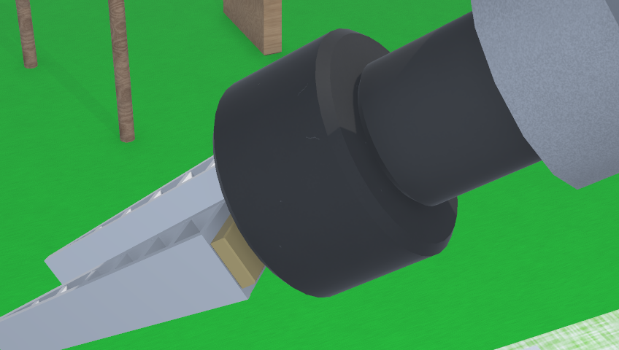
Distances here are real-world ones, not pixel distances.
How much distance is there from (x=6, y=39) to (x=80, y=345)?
1058 millimetres

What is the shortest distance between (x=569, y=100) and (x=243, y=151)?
0.344 ft

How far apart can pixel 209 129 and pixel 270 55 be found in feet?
1.092

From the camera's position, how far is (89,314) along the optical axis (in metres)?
0.408

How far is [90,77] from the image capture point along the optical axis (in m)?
2.362

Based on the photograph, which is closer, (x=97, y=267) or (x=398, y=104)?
(x=398, y=104)

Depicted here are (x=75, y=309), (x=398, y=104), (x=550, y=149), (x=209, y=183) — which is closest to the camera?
(x=550, y=149)

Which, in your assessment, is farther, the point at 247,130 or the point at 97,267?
the point at 97,267

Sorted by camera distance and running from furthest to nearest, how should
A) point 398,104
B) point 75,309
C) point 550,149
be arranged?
point 75,309
point 398,104
point 550,149

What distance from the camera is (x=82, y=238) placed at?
475mm

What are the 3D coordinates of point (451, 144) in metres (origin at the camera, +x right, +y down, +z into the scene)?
(0.043, -0.009, 0.346)

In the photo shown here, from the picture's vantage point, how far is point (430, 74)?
34.6 cm

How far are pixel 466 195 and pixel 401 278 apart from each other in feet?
0.893

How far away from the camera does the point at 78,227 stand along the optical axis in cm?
191.5

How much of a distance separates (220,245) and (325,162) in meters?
0.045

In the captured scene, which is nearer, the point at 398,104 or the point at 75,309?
the point at 398,104

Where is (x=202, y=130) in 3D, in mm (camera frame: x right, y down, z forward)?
(-205, -86, 2190)

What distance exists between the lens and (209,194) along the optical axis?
1.444 feet

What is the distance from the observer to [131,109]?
6.952 feet

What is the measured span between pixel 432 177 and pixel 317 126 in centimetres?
4.0

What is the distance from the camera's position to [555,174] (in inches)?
13.09

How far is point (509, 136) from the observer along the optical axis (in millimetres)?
340

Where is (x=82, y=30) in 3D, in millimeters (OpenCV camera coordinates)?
(-505, -321, 2546)
